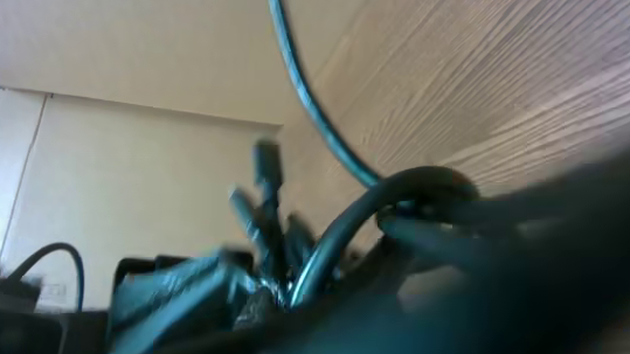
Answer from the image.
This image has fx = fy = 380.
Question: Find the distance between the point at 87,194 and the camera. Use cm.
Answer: It's roughly 94.3cm from the lens.

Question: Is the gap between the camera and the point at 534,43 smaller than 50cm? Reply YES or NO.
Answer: YES.

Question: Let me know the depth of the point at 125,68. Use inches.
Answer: Close to 33.6in.

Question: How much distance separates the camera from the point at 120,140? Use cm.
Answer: The point at 120,140 sits about 101.7cm away.

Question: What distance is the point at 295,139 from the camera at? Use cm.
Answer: I'd estimate 102.3cm.

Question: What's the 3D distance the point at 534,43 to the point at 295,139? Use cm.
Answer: ~70.2cm

